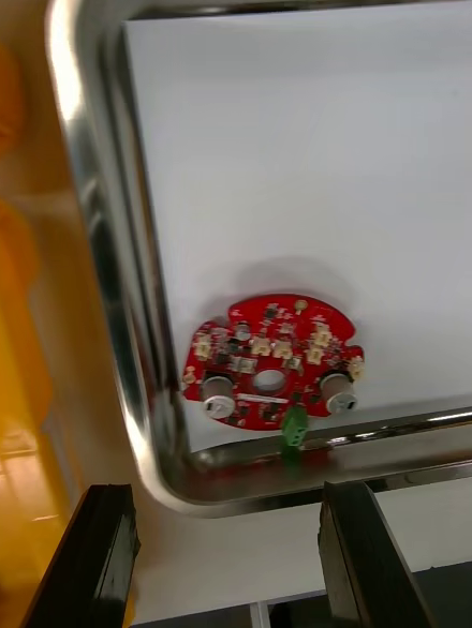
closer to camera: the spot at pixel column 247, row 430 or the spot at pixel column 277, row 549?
the spot at pixel column 247, row 430
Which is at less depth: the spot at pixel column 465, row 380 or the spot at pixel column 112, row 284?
the spot at pixel column 112, row 284
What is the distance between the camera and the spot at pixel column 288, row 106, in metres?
0.179 m
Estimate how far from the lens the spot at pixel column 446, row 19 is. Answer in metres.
0.174 m
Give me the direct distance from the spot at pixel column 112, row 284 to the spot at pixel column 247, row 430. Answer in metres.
0.120 m
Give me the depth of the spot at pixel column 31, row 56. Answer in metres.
0.161 m
